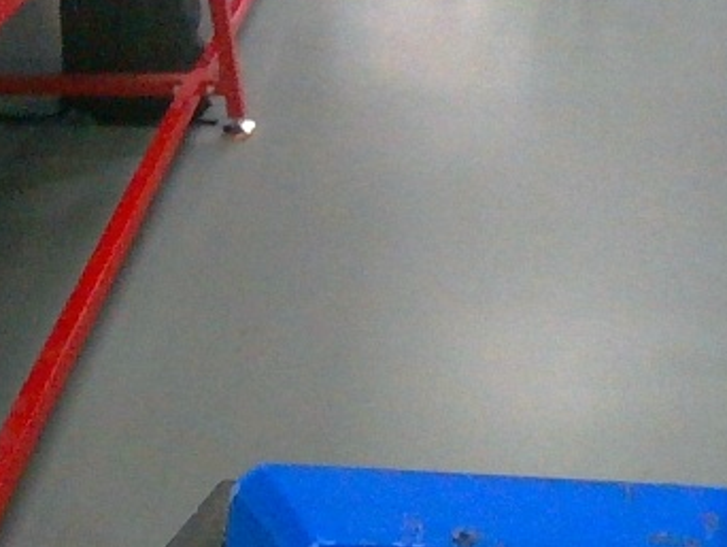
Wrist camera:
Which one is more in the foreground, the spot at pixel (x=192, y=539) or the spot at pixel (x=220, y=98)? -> The spot at pixel (x=192, y=539).
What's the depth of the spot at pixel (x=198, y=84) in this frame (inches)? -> Approximately 81.2 inches.
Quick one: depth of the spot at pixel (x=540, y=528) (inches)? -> Approximately 2.6 inches.
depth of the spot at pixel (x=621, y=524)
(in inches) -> Approximately 2.6 inches.
